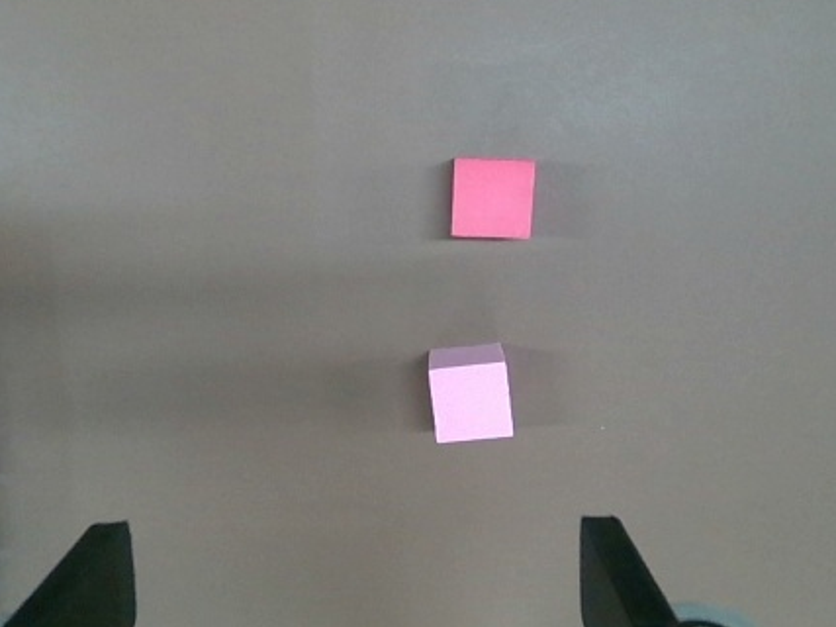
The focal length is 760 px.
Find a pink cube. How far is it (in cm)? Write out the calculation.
Pixel: (470, 394)
Endpoints: (465, 348), (475, 440)
Size in the image = √((475 − 465)² + (440 − 348)²) = 93 px
True size ≈ 7.2 cm
Distance from the camera = focal length × true size ÷ size in the image = 760 × 7.2 ÷ 93 = 58.8 cm
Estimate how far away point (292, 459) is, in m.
0.67
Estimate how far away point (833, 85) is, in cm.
59.8
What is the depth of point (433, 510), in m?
0.66
